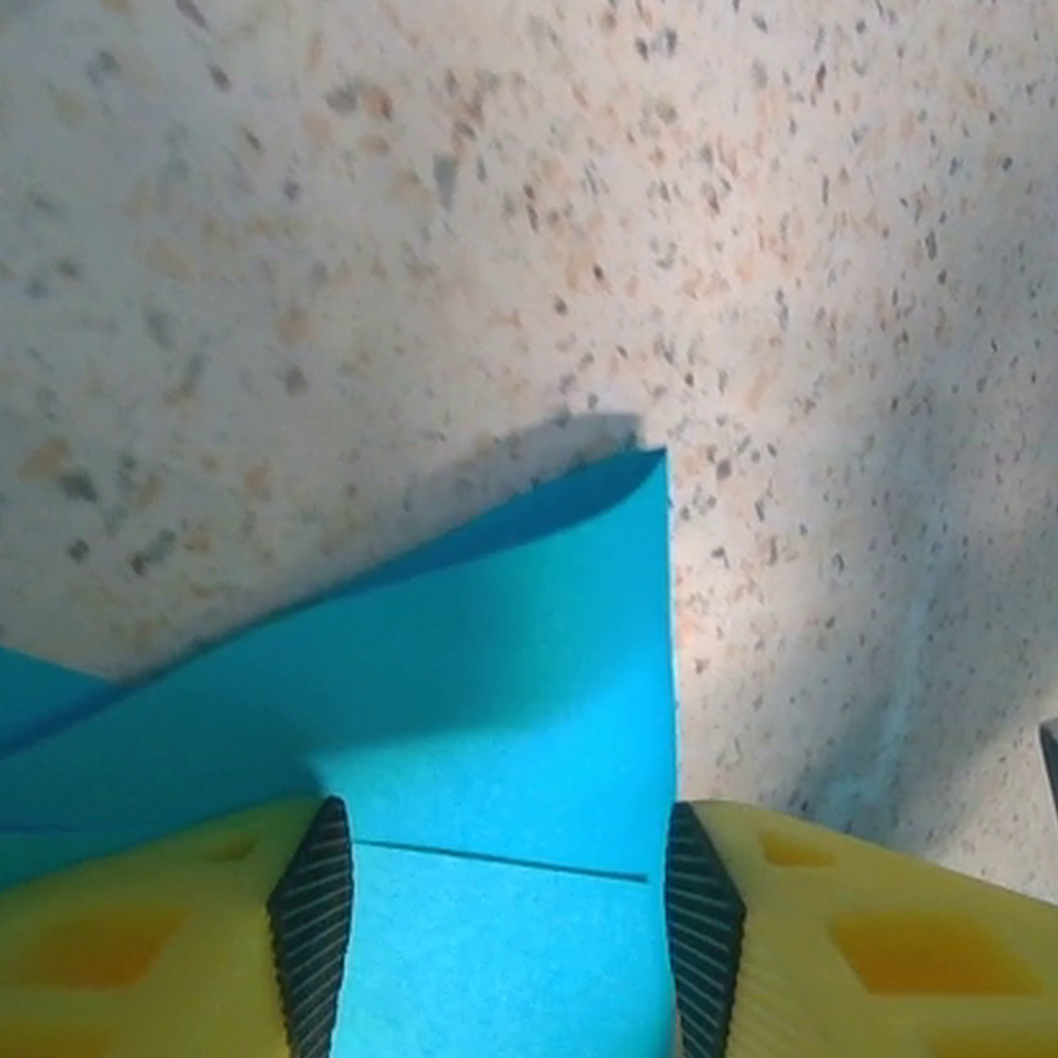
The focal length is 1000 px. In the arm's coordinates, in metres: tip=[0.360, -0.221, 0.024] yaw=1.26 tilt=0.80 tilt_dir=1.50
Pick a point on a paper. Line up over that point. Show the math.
Paper: pixel (493, 666)
Going straight down, the gripper lands at: (426, 796)
Gap right in the image ~ 0.009 m
Gap up in the image ~ 0.011 m
Image right, in the arm's axes = (cos(yaw), sin(yaw)) = (cos(1.26), sin(1.26)) = (0.306, 0.952)
Image up, in the arm's axes = (-sin(yaw), cos(yaw)) = (-0.952, 0.306)
Move = gap right * image right + gap up * image up = 0.009 * (0.306, 0.952) + 0.011 * (-0.952, 0.306) = (-0.008, 0.012) m
Target = tip + move = (0.360, -0.221) + (-0.008, 0.012) = (0.352, -0.209) m
Distance to move = sqrt((-0.008)**2 + 0.012**2) = 0.014 m
Lined up to begin with (within 0.02 m)? 0.014 < 0.02, so yes
